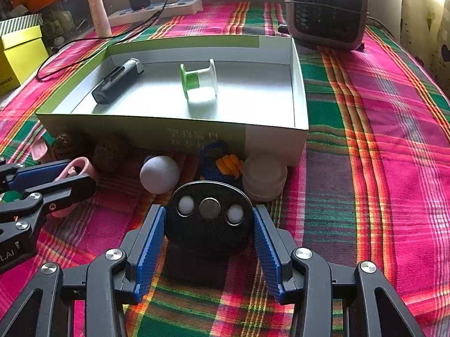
Turn the image upside down: which of the white ball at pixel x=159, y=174 or the spool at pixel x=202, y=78 would now appear lower? Answer: the spool
Is it correct to say that the spool sits farther from the camera than the white ball? Answer: yes
